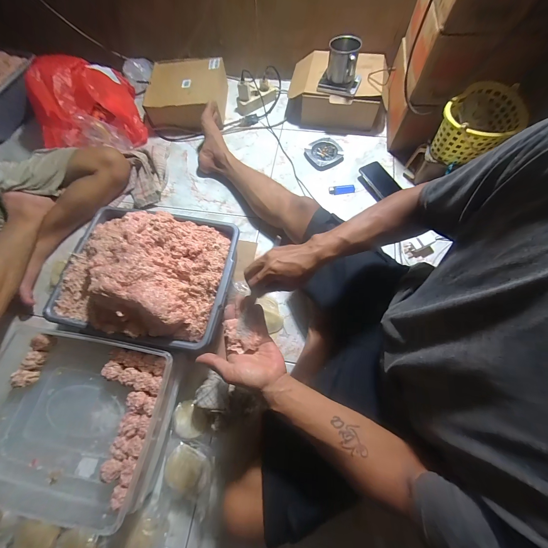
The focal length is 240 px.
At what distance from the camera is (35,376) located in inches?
20.37

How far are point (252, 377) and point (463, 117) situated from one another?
83.1cm

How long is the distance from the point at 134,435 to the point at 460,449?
1.699ft

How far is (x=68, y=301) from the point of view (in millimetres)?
545

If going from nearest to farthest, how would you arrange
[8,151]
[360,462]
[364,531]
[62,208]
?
[360,462] < [364,531] < [62,208] < [8,151]

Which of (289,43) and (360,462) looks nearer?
(360,462)

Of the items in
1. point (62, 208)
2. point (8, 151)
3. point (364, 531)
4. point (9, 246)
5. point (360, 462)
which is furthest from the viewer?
point (8, 151)

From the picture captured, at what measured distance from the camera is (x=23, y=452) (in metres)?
0.48

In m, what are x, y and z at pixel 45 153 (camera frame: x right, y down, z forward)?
(-0.695, -0.366, 0.718)

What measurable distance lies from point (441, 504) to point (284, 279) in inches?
12.19

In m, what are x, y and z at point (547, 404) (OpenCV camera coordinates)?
(0.199, 0.095, 0.172)

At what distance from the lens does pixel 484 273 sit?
0.25 meters

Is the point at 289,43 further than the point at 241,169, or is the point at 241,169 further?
the point at 289,43

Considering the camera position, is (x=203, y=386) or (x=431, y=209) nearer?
(x=431, y=209)

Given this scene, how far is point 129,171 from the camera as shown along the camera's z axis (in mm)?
780

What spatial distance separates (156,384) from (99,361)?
0.16 m

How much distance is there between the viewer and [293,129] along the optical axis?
881 mm

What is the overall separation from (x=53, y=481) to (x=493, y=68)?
1.29 meters

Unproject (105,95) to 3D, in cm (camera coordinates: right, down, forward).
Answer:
(-57.7, -61.2, 80.7)

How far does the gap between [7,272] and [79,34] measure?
1.00 m

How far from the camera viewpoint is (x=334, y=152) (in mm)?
813

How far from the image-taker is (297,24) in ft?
2.92

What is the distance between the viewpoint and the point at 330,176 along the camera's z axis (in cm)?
78.2
